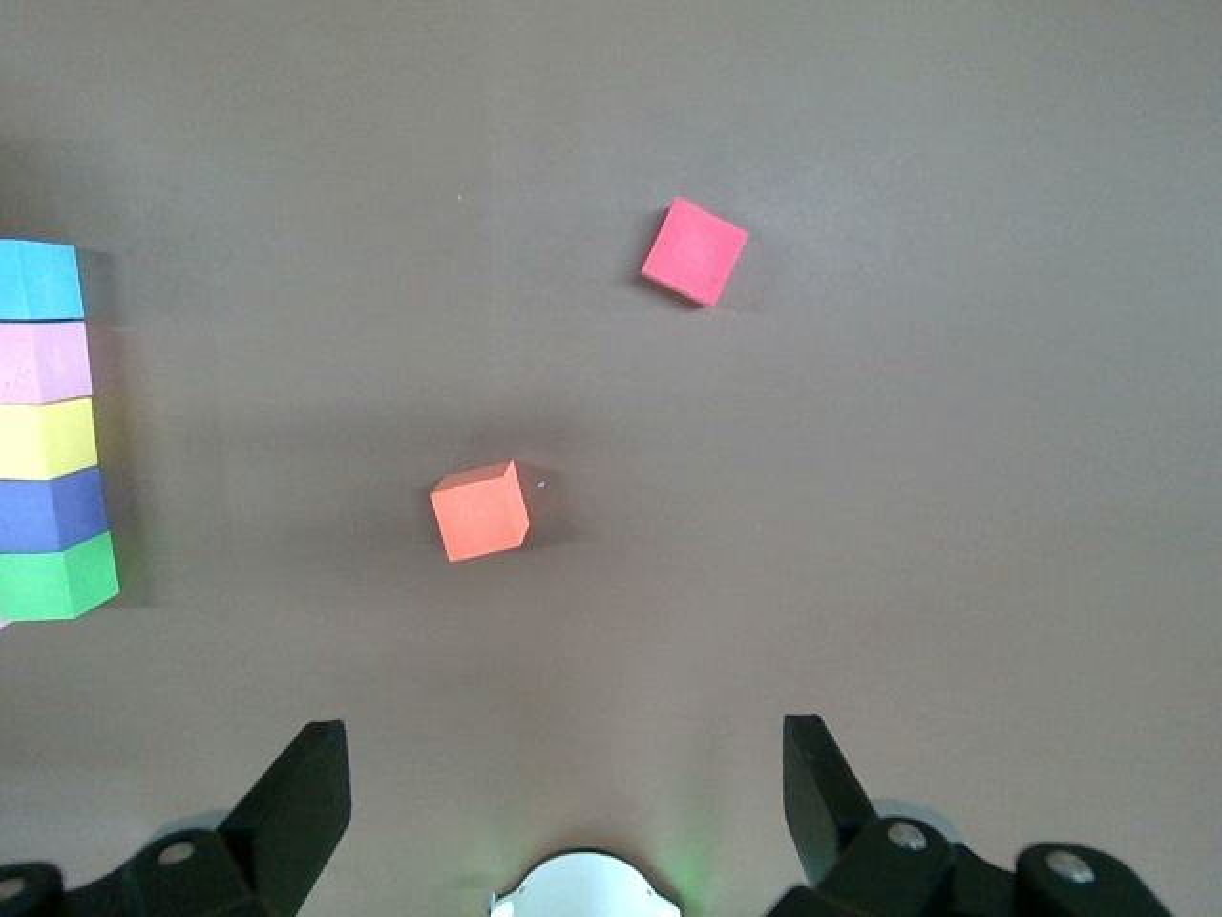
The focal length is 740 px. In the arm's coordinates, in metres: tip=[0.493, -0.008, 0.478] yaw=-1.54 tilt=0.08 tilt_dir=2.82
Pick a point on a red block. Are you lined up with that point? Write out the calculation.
Red block: pixel (478, 505)
Going straight down, the gripper lands at: (612, 422)
Gap right in the picture ≈ -0.107 m
Gap up in the picture ≈ -0.056 m
Picture right, in the arm's axes = (cos(yaw), sin(yaw)) = (cos(-1.54), sin(-1.54)) = (0.031, -1.000)
Picture up, in the arm's axes = (-sin(yaw), cos(yaw)) = (1.000, 0.031)
Move = gap right × picture right + gap up × picture up = -0.107 × (0.031, -1.000) + (-0.056) × (1.000, 0.031) = (-0.059, 0.105) m
New position = tip + move = (0.493, -0.008) + (-0.059, 0.105) = (0.434, 0.097) m
Distance to move = √((-0.059)² + 0.105²) = 0.120 m
Lined up (within 0.02 m)? 0.120 ≥ 0.02, so no
